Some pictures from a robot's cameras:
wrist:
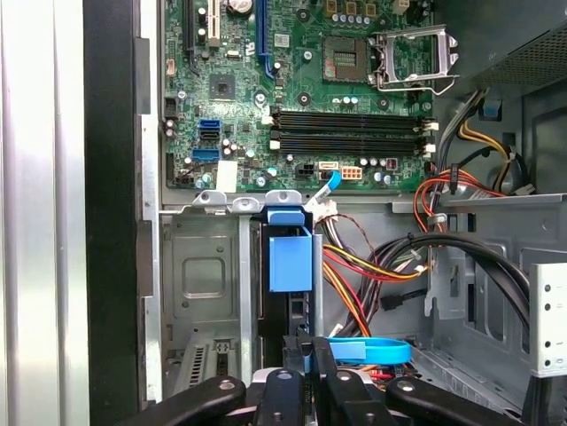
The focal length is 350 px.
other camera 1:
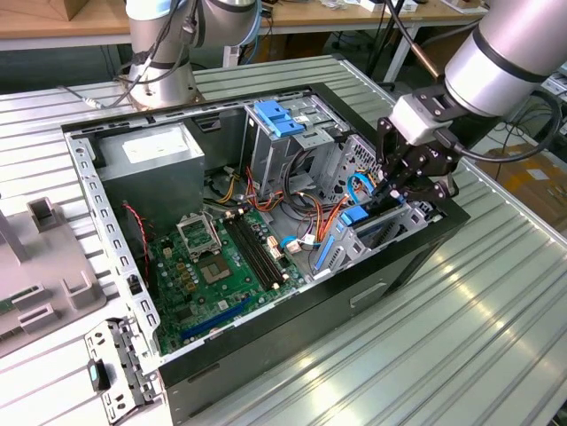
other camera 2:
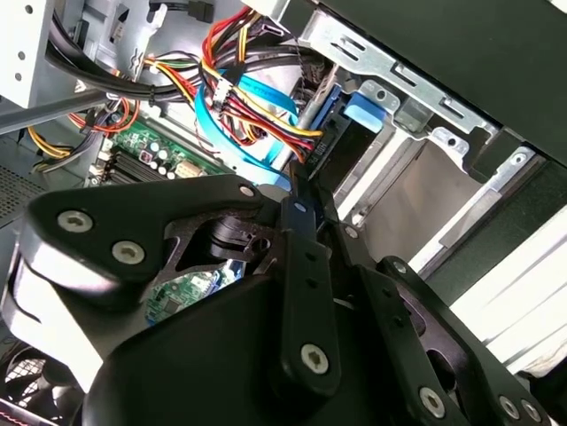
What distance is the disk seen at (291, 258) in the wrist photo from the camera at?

16.9 cm

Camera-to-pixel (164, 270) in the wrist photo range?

30.8 cm

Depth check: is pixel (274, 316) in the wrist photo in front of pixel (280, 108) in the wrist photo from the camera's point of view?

Yes

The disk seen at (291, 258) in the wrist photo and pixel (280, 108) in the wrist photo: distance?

18.0 cm

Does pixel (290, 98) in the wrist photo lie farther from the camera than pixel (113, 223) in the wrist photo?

Yes

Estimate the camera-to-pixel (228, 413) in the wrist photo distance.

9.8 cm

